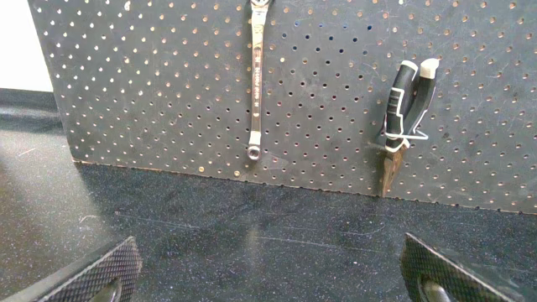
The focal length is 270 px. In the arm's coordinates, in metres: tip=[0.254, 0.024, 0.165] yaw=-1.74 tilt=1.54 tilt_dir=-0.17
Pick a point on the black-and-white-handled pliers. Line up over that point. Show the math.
Black-and-white-handled pliers: at (403, 109)
Going straight down, the gripper lands: below the picture
Offset right in the picture ~ 0.137 m
Offset up in the picture ~ 0.220 m
Picture right, in the arm's axes = (cos(yaw), sin(yaw)) = (cos(-1.74), sin(-1.74)) = (-0.168, -0.986)
Picture up, in the arm's axes = (-sin(yaw), cos(yaw)) = (0.986, -0.168)
Move = offset right * picture right + offset up * picture up = 0.137 * (-0.168, -0.986) + 0.220 * (0.986, -0.168) = (0.194, -0.172) m
New position = tip + move = (0.254, 0.024) + (0.194, -0.172) = (0.448, -0.148) m
Distance to move = sqrt(0.194**2 + (-0.172)**2) = 0.259 m
Lined up before the move (within 0.02 m)? 0.259 >= 0.02, so no
